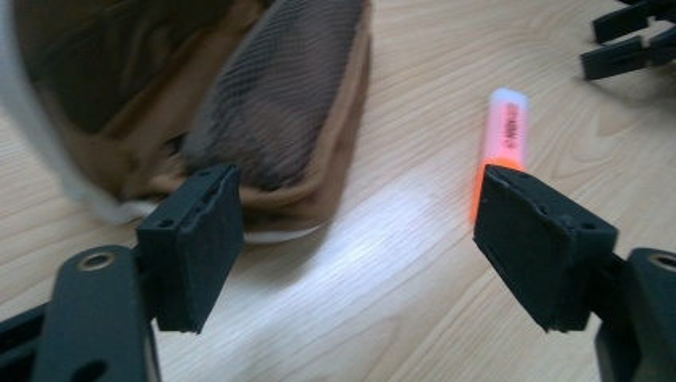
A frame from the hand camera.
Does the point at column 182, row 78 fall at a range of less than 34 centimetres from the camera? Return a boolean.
true
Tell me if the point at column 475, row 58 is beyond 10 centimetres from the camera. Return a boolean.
true
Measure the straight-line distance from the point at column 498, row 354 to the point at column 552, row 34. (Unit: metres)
0.341 metres
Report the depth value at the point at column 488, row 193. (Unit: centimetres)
9.8 centimetres
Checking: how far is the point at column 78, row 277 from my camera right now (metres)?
0.064 metres
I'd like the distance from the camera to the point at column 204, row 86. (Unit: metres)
0.222 metres
